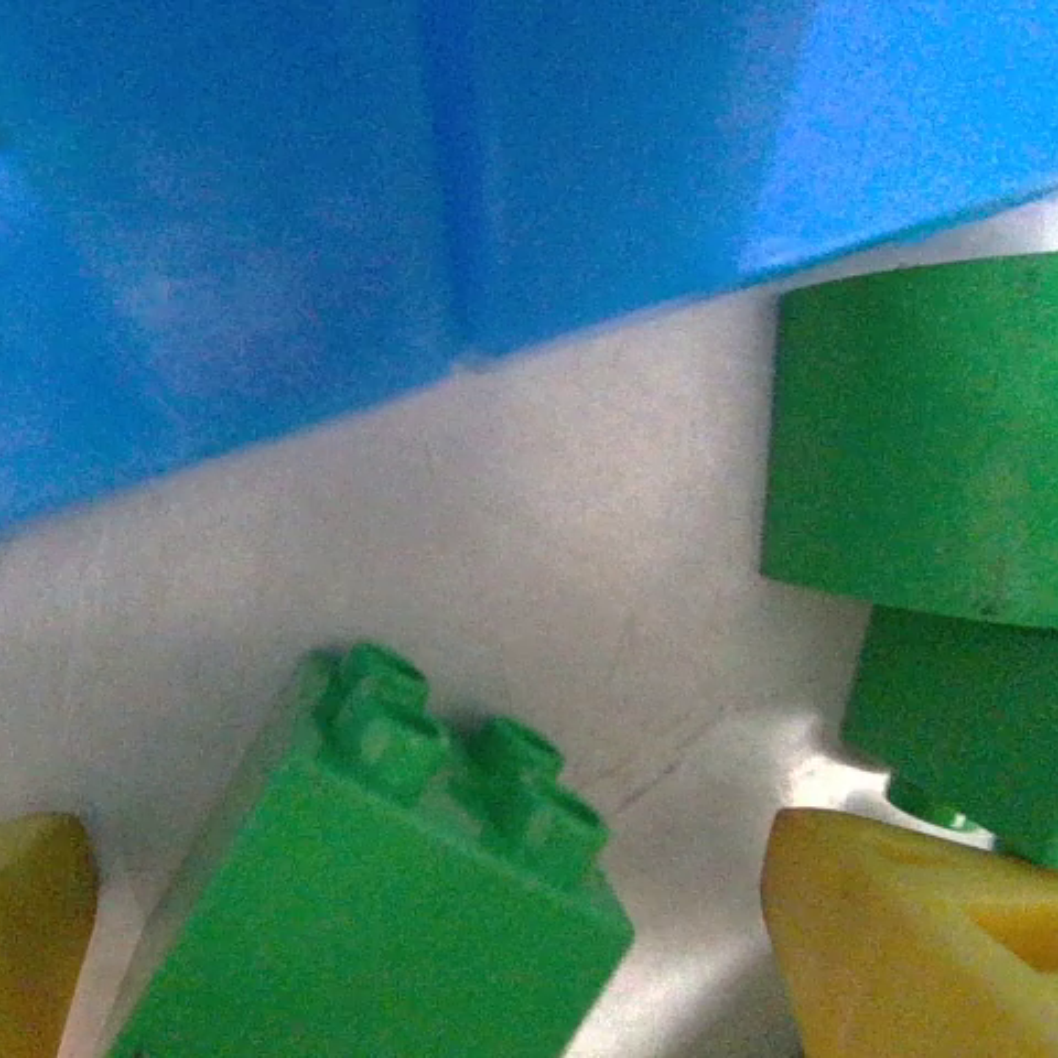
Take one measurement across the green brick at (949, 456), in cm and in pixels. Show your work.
True span ≈ 3.1 cm
Opposite edges: (949, 265), (949, 613)
Span in pixels = 613 - 265 = 348 px
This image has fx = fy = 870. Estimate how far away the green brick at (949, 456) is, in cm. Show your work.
Depth = focal length * true span / span in pixels = 870 * 3.1 / 348 = 7.8 cm
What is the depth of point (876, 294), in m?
0.08
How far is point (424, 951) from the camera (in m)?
0.07
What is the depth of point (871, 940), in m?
0.07
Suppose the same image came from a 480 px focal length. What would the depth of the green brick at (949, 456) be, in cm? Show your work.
Depth = focal length * true span / span in pixels = 480 * 3.1 / 348 = 4.3 cm
